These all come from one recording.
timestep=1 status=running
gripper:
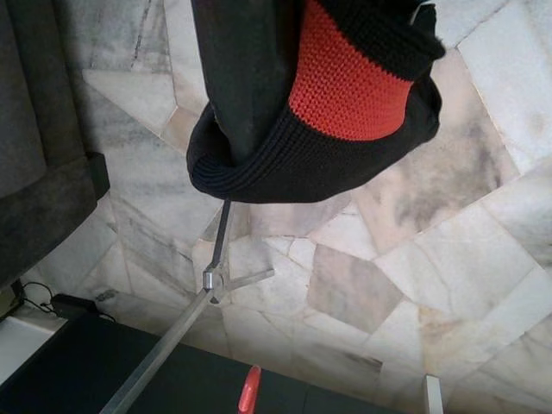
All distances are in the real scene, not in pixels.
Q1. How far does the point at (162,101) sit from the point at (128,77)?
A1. 4.1 inches

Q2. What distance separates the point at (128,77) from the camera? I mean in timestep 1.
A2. 34.8 inches

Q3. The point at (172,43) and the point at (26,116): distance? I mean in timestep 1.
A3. 14.1 inches

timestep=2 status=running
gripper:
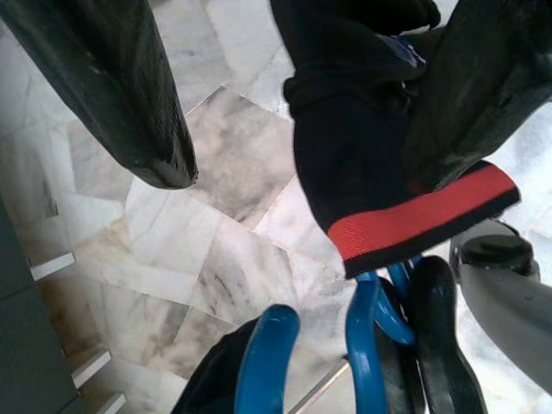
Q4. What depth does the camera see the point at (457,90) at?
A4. 2.8 inches

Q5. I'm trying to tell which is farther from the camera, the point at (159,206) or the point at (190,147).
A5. the point at (159,206)

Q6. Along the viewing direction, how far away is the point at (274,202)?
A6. 35.5 inches

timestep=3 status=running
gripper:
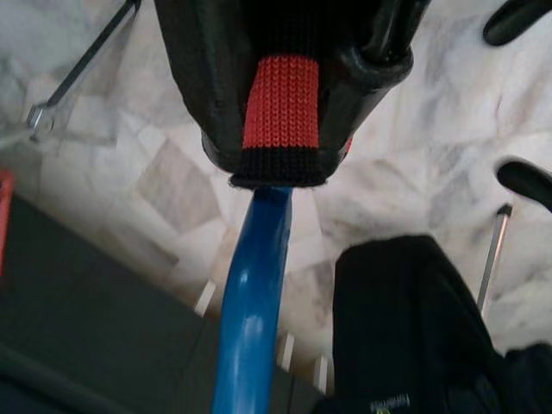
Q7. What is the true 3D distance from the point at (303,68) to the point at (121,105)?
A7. 40.3 inches

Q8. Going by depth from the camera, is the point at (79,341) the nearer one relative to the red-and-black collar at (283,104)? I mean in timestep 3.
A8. no

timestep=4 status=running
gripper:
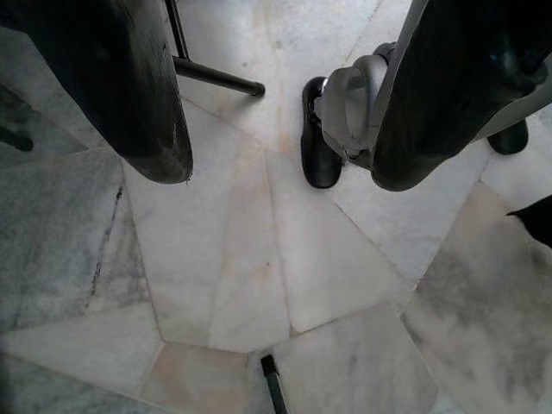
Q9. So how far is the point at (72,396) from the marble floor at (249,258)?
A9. 15.4 inches

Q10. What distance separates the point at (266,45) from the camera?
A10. 23.7 inches

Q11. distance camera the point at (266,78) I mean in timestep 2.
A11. 32.7 inches

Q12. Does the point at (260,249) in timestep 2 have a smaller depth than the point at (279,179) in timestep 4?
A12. no

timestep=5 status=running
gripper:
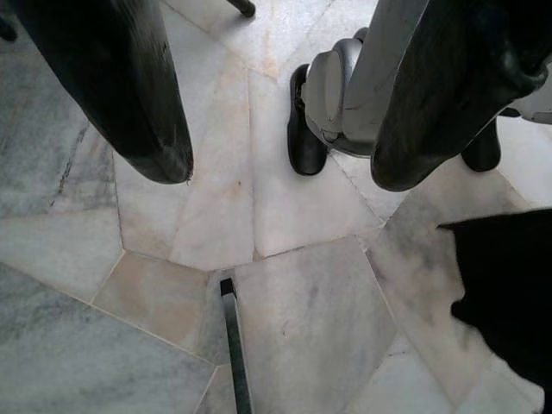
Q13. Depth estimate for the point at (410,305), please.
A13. 24.6 inches

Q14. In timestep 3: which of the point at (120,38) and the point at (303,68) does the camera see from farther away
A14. the point at (120,38)

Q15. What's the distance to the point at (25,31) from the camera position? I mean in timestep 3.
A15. 34.8 inches

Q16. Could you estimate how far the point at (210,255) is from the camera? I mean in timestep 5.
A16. 23.9 inches

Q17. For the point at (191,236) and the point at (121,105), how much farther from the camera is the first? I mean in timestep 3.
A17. 8.7 inches

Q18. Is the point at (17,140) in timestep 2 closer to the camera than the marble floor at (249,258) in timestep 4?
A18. no

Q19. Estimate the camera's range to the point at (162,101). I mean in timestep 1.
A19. 35.0 inches

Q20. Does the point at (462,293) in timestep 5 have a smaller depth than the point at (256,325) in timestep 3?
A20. no

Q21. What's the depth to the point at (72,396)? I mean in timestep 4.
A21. 23.7 inches

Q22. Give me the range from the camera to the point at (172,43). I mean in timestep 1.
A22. 31.9 inches

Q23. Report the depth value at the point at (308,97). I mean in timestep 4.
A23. 22.5 inches

